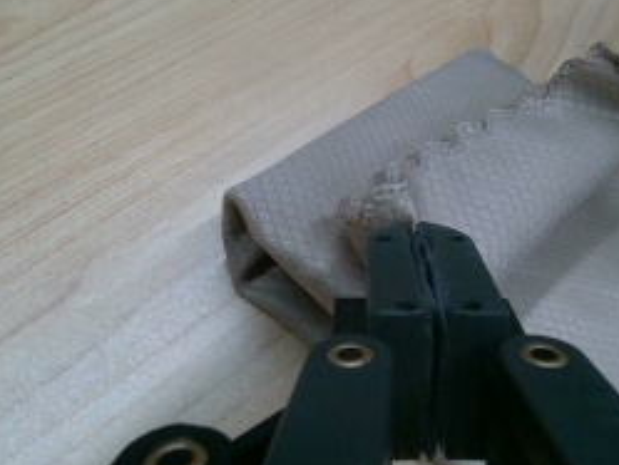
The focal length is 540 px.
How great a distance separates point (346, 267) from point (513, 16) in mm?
171

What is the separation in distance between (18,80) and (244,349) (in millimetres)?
110

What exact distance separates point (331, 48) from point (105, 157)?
0.292 ft

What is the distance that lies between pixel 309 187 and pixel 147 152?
6.3 cm

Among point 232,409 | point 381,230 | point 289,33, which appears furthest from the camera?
point 289,33

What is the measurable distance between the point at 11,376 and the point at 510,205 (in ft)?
0.39

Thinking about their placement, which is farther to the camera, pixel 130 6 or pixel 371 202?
pixel 130 6

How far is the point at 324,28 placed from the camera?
0.20 m

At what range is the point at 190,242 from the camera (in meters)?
0.15

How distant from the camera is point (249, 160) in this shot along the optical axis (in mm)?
167

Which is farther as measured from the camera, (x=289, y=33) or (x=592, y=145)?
(x=289, y=33)

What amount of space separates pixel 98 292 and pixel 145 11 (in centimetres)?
10.9

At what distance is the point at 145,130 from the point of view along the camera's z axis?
16.8cm

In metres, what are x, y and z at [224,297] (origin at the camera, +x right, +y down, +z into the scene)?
(-0.022, 0.017, 0.143)

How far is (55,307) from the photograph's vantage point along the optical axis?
0.448 ft

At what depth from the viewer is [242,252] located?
0.14m

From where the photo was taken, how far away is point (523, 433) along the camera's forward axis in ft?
0.20

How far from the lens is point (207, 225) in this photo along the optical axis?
0.15 meters

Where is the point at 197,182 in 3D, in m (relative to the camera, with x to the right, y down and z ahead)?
(-0.032, -0.014, 0.160)

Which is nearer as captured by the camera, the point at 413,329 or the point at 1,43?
the point at 413,329

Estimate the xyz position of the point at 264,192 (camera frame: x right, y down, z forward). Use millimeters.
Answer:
(-9, -9, 119)

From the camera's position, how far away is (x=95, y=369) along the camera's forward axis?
0.426 feet

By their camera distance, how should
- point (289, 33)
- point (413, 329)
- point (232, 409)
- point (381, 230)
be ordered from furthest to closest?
1. point (289, 33)
2. point (232, 409)
3. point (381, 230)
4. point (413, 329)
